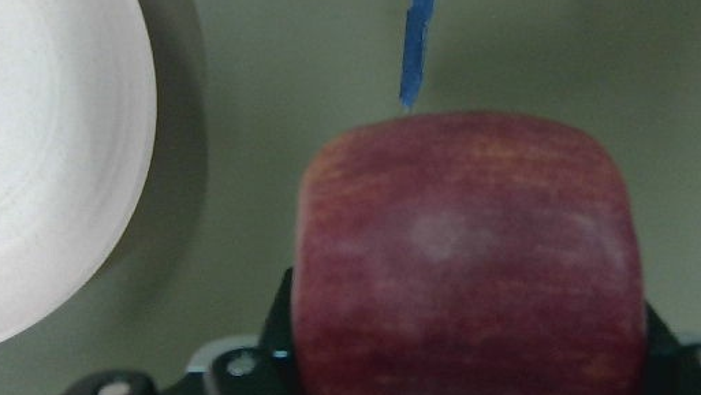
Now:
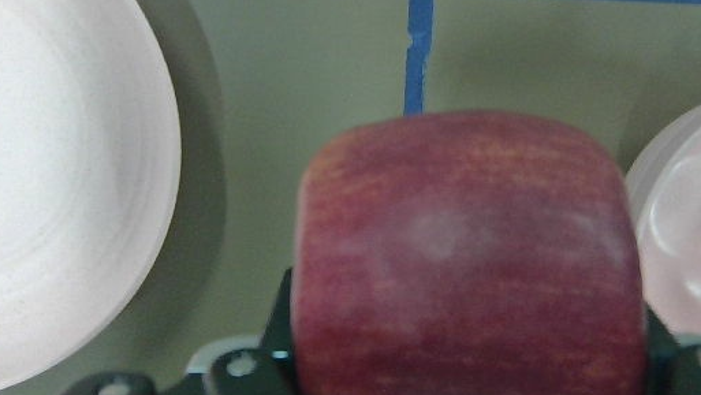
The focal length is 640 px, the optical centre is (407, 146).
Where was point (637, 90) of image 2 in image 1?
[653, 67]
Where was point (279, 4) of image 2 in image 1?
out of view
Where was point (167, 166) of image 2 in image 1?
[142, 126]
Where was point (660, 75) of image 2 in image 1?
[679, 52]
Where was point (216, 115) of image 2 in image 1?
[199, 74]
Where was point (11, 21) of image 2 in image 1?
out of view
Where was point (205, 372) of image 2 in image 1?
on the gripper
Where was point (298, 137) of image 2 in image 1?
[287, 102]
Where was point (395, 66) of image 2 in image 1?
[394, 29]
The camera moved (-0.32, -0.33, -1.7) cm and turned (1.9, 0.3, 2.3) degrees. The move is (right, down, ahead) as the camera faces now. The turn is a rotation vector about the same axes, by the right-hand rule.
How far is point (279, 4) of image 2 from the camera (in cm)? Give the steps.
Same point in image 1: out of view, so can't triangulate
Depth: about 24.3 cm
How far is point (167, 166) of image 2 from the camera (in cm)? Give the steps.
Same point in image 1: (142, 126)
Lens distortion: small
Corrected for the turn = (142, 126) rotated by (-1.9, -0.3, -2.3) degrees = (138, 158)
Parallax in x = 138 - 167 = -29 px
Pixels from centre = 138 - 407 = -269 px
Depth = (focal length * move right - pixels from centre * move ahead) / parallax = (640 * (-0.32) - (-269) * (-1.7)) / (-29) = (-204.8 - 457.3) / (-29) = -662.1 / (-29) = 22.8 cm
